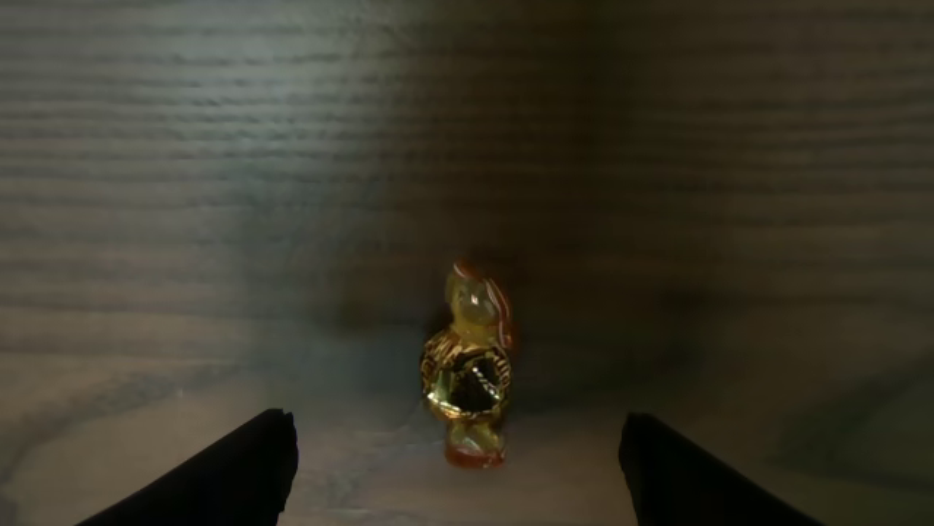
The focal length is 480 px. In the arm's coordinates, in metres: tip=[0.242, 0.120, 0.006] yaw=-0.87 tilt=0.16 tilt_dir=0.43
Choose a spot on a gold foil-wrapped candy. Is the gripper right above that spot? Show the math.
Gold foil-wrapped candy: at (472, 383)
Spot straight below the gripper: (464, 386)
Error right in the image: about 0.001 m
Error up in the image: about 0.000 m
Image right, in the arm's axes = (cos(yaw), sin(yaw)) = (cos(-0.87), sin(-0.87)) = (0.645, -0.764)
Image up, in the arm's axes = (-sin(yaw), cos(yaw)) = (0.764, 0.645)
Move = error right * image right + error up * image up = 0.001 * (0.645, -0.764) + 0.000 * (0.764, 0.645) = (0.001, -0.001) m
Target = tip + move = (0.242, 0.120) + (0.001, -0.001) = (0.243, 0.119) m
Length of the move = sqrt(0.001^2 + (-0.001)^2) = 0.001 m
Lined up (within 0.02 m)? 0.001 < 0.02, so yes
